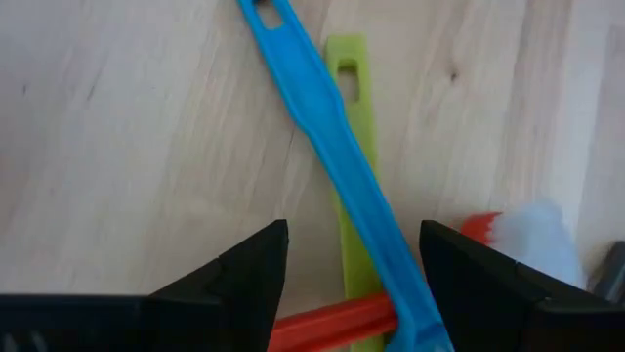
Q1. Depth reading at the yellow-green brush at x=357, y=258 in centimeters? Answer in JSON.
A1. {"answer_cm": 12.8}

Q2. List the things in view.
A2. A blue handled tool, a yellow-green handled tool, a red tool with a white fuzzy end, black gripper fingers and a wooden surface.

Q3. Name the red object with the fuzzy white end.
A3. It looks like a brush

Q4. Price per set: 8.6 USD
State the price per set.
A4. 8.6 USD

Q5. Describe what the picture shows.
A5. A black two-fingered gripper is over a pale wooden surface where blue, yellow-green and red long-handled plastic tools lie across each other.

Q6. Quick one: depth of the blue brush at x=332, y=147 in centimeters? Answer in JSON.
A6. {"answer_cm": 13.0}

